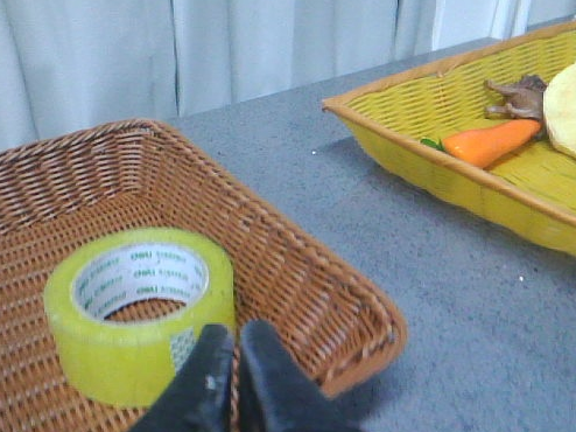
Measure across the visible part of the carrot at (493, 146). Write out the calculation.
Real span ≈ 3.0 cm
Edges: (489, 127), (497, 159)
Span in the image = √((497 − 489)² + (159 − 127)²) = 33 px
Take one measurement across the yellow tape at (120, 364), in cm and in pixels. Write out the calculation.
Real span ≈ 9.9 cm
Edges: (57, 341), (232, 288)
Span in the image = √((232 − 57)² + (341 − 288)²) = 183 px
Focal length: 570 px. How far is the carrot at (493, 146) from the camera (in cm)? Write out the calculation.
Distance = focal length × real span / span in the image = 570 × 3.0 / 33 = 51.8 cm
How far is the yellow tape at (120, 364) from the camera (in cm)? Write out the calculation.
Distance = focal length × real span / span in the image = 570 × 9.9 / 183 = 30.8 cm
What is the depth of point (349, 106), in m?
0.547
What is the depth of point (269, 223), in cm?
37.6
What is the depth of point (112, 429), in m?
0.312
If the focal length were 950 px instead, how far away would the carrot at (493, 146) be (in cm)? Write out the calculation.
Distance = focal length × real span / span in the image = 950 × 3.0 / 33 = 86.4 cm
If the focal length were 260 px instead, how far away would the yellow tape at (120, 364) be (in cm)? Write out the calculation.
Distance = focal length × real span / span in the image = 260 × 9.9 / 183 = 14.1 cm
